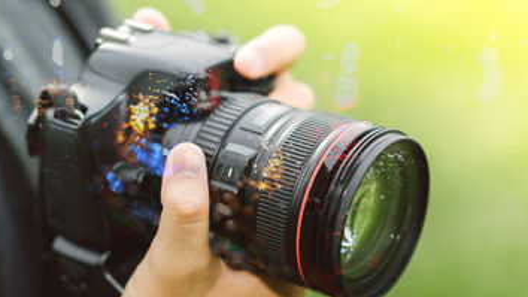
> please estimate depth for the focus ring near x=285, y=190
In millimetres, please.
497 millimetres.
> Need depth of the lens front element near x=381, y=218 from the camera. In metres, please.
0.537 metres.
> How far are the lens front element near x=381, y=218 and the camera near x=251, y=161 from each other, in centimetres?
7.6 centimetres.
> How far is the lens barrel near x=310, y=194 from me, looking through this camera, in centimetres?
48.9 centimetres.
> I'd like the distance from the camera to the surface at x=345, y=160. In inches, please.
19.3 inches.
